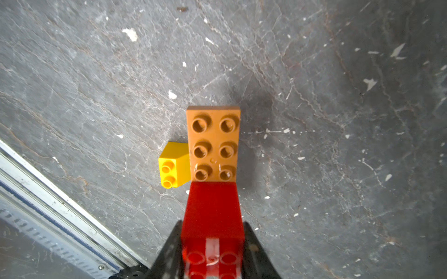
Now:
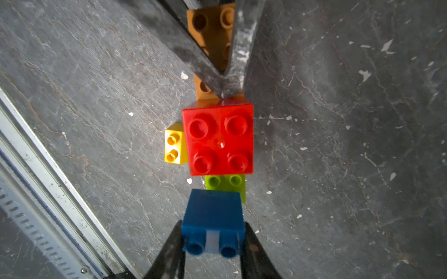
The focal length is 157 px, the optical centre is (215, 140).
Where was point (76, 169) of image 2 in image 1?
[76, 188]
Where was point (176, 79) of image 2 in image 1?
[163, 99]
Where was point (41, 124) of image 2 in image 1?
[29, 150]
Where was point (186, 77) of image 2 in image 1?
[175, 97]
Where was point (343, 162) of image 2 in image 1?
[341, 168]
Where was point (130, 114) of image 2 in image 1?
[120, 136]
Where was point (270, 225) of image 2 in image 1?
[269, 223]
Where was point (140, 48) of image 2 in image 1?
[119, 69]
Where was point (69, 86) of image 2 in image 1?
[49, 112]
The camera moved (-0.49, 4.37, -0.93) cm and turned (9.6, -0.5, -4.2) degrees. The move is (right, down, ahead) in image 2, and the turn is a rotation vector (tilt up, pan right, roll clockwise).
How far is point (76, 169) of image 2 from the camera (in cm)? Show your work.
Same point in image 1: (76, 188)
Lens distortion: small
Corrected for the turn = (76, 188) rotated by (-9.6, 0.5, 4.2) degrees = (66, 207)
Parallax in y = 207 − 169 = 38 px
Pixels from centre = 207 − 140 = 67 px
Depth = (focal length × move down − pixels from centre × move ahead) / parallax = (157 × 4.37 − 67 × (-0.93)) / 38 = (686.09 − (-62.31)) / 38 = 748.4 / 38 = 19.7 cm
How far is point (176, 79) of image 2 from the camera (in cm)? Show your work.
Same point in image 1: (163, 99)
Lens distortion: small, but non-square pixels can throw off triangulation
Depth ≈ 16.0 cm
